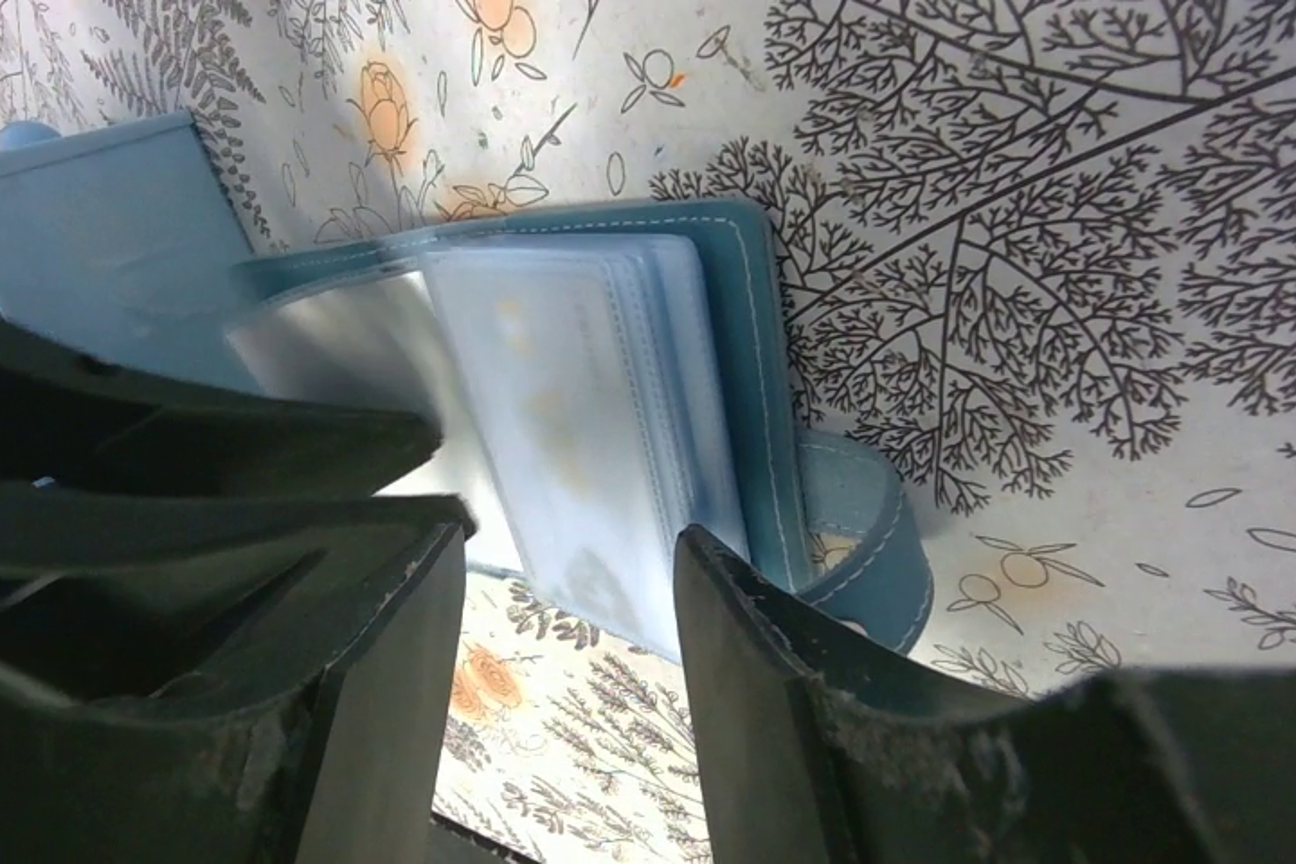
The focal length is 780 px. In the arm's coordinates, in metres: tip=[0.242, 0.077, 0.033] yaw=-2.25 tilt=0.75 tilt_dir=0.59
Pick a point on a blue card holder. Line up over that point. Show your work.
Blue card holder: at (819, 490)
Where the gripper would land: (623, 490)
Error right in the picture ≈ 0.035 m
Error up in the picture ≈ 0.013 m
Picture right, in the arm's axes = (cos(yaw), sin(yaw)) = (cos(-2.25), sin(-2.25)) = (-0.628, -0.778)
Picture up, in the arm's axes = (-sin(yaw), cos(yaw)) = (0.778, -0.628)
Move = error right * picture right + error up * picture up = 0.035 * (-0.628, -0.778) + 0.013 * (0.778, -0.628) = (-0.012, -0.035) m
New position = tip + move = (0.242, 0.077) + (-0.012, -0.035) = (0.230, 0.042) m
Length of the move = sqrt((-0.012)^2 + (-0.035)^2) = 0.037 m
Lined up before moving (within 0.02 m)? 0.037 >= 0.02, so no
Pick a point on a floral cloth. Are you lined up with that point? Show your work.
Floral cloth: at (1032, 166)
Where the gripper would land: (623, 490)
Error right in the picture ≈ 0.051 m
Error up in the picture ≈ 0.074 m
Picture right, in the arm's axes = (cos(yaw), sin(yaw)) = (cos(-2.25), sin(-2.25)) = (-0.628, -0.778)
Picture up, in the arm's axes = (-sin(yaw), cos(yaw)) = (0.778, -0.628)
Move = error right * picture right + error up * picture up = 0.051 * (-0.628, -0.778) + 0.074 * (0.778, -0.628) = (0.026, -0.086) m
New position = tip + move = (0.242, 0.077) + (0.026, -0.086) = (0.268, -0.009) m
Length of the move = sqrt(0.026^2 + (-0.086)^2) = 0.090 m
Lined up (within 0.02 m)? 0.090 >= 0.02, so no
